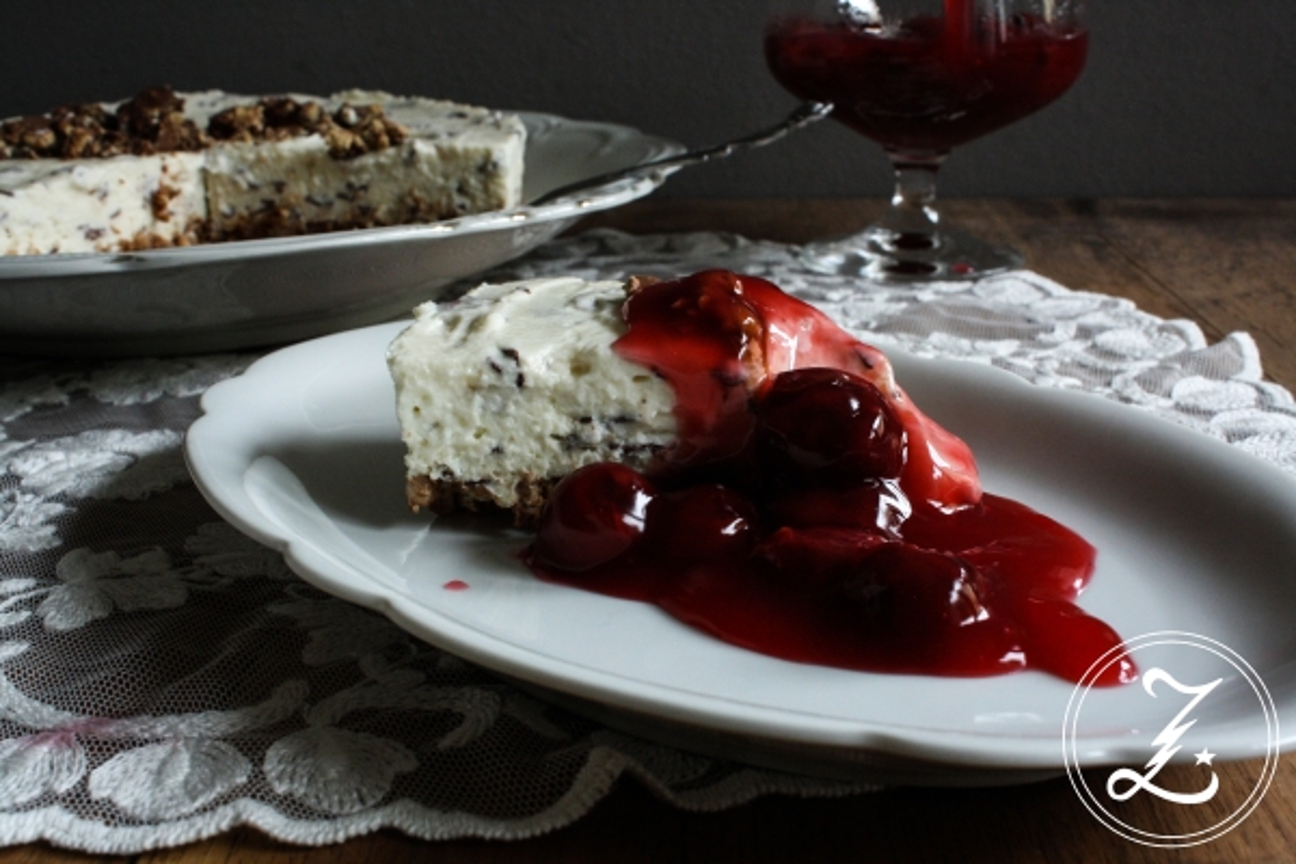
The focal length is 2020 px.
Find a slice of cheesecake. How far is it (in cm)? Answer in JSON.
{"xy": [621, 387], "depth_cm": 32.7}
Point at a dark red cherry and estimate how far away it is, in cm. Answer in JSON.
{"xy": [830, 426], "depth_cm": 31.1}
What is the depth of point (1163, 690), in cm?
27.2
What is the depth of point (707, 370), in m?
0.32
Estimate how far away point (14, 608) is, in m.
0.31
